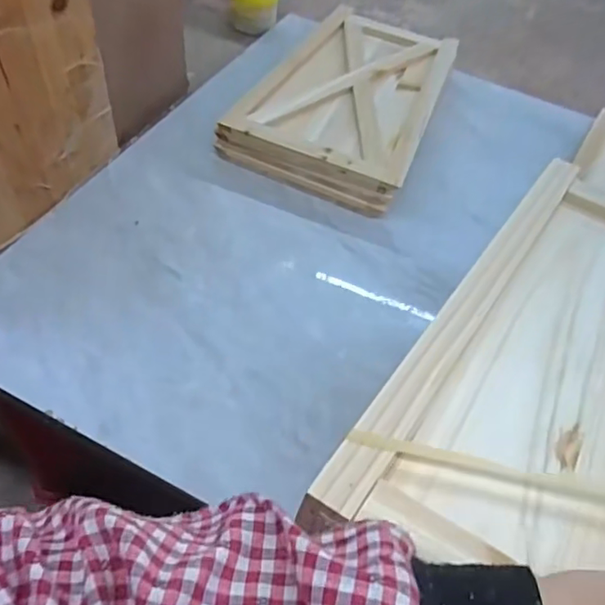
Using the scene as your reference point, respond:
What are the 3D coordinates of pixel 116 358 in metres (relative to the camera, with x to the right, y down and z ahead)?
(-0.179, 0.054, 0.548)

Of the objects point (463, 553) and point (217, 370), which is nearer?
point (463, 553)

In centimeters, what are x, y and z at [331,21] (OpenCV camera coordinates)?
(4.5, -43.7, 90.0)

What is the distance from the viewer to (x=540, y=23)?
1.134m

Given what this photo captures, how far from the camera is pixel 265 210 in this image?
2.280 ft

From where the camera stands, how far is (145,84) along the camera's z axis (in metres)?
0.750

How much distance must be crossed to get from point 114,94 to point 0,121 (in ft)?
0.561

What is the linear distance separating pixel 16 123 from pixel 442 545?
557 millimetres

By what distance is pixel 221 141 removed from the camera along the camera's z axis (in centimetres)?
73.4

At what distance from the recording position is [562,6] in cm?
117.0

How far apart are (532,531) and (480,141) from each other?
0.683m

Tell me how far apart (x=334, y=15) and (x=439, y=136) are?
0.874ft

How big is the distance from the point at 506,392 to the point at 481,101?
72.1cm

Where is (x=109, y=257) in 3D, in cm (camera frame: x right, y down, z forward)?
(-21.1, -4.9, 62.8)

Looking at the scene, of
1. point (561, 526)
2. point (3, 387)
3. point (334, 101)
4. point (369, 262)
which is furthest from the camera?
point (334, 101)

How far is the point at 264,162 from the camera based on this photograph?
0.708 m

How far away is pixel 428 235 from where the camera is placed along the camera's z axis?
27.05 inches

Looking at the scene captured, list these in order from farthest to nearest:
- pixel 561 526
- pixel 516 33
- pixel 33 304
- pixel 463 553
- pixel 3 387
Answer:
pixel 516 33
pixel 33 304
pixel 3 387
pixel 561 526
pixel 463 553

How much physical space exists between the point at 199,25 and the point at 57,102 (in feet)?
1.549

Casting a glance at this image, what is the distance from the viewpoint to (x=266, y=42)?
3.087 ft

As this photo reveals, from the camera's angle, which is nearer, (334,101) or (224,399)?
(224,399)

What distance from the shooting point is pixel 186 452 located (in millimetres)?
497

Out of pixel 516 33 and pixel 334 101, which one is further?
pixel 516 33
